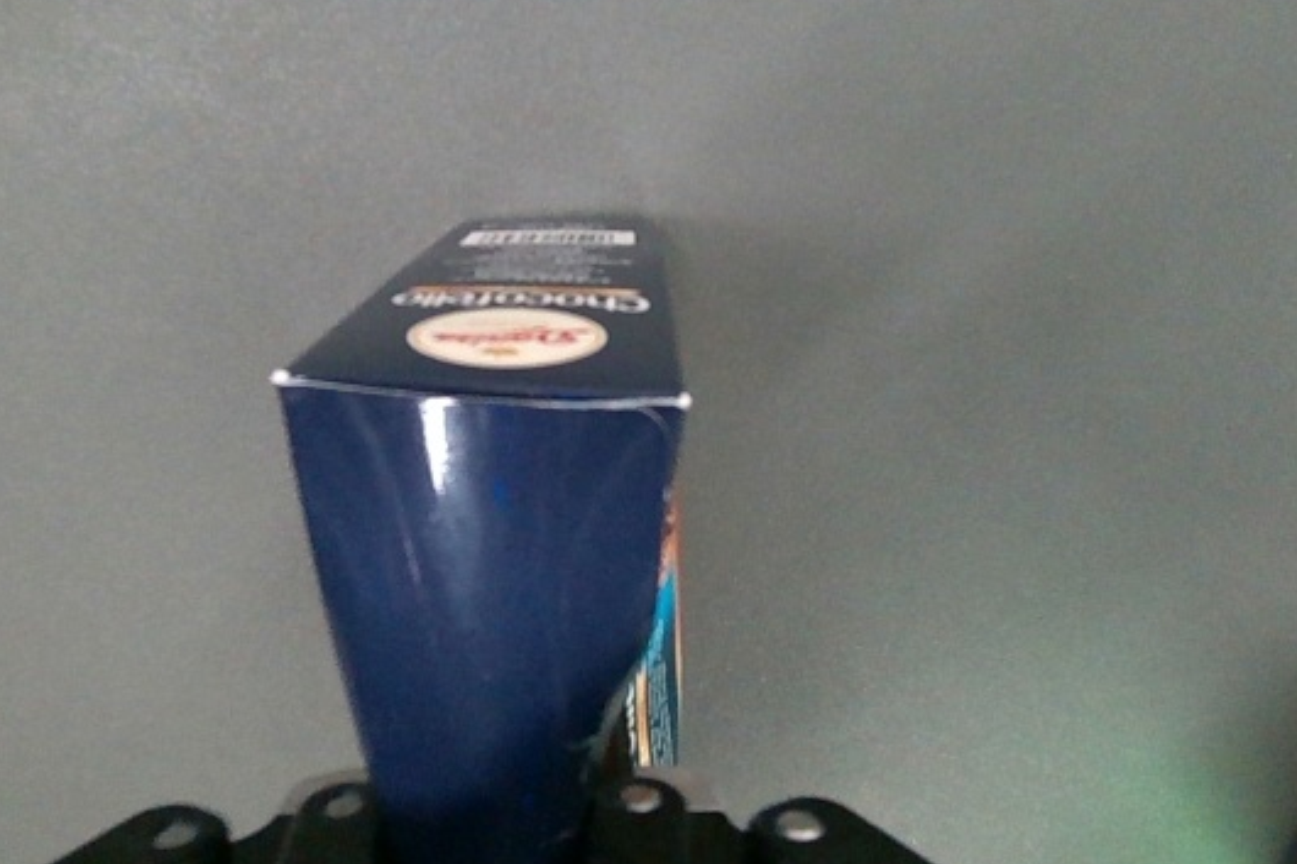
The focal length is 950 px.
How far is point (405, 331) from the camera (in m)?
0.103
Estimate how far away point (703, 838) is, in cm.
11.7
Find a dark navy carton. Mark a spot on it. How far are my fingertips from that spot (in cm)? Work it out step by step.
Where the fingertips would meet: pixel (509, 711), depth: about 16.3 cm
Dark navy carton: pixel (483, 419), depth: about 8.6 cm
Ahead = object depth - fingertip depth = 8.6 - 16.3 = -7.7 cm
Right of the fingertips: about 0.3 cm
Down from the fingertips: about -5.1 cm
Straight-line distance = sqrt(ahead^2 + right^2 + down^2) = sqrt((-7.7)^2 + 0.3^2 + (-5.1)^2) = 9.2 cm
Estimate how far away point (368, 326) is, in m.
0.104
